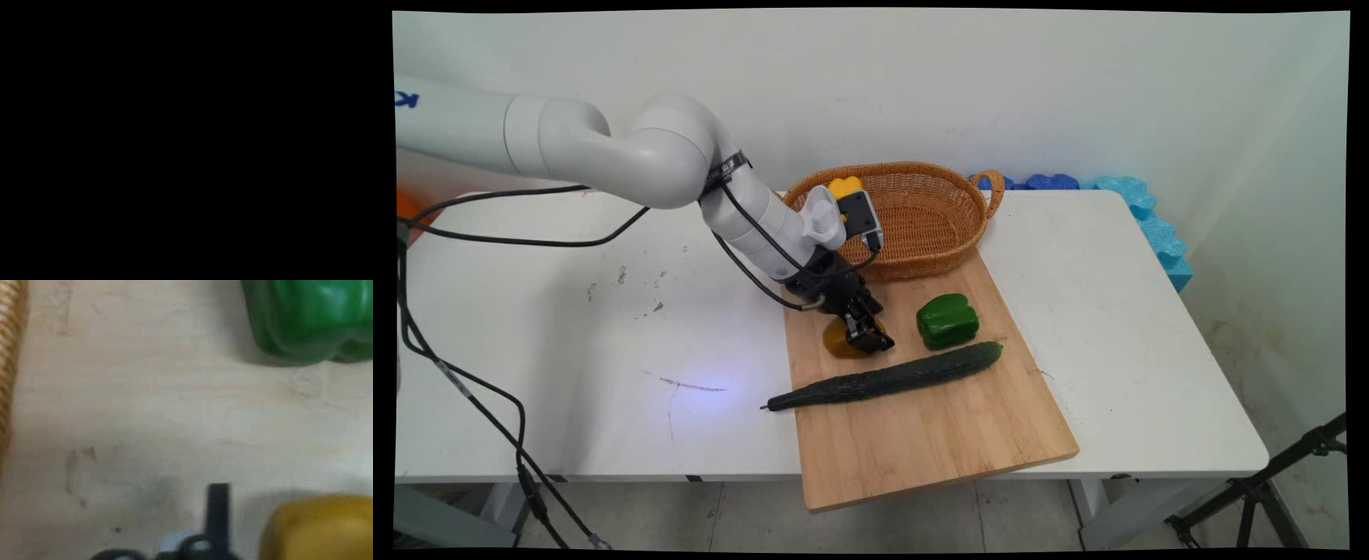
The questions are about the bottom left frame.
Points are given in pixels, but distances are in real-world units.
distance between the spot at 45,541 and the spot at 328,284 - 0.13 m
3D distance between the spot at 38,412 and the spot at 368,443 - 0.13 m
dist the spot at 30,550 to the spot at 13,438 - 0.04 m
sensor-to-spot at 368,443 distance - 0.24 m
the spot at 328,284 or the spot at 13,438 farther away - the spot at 13,438
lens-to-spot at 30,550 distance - 0.24 m
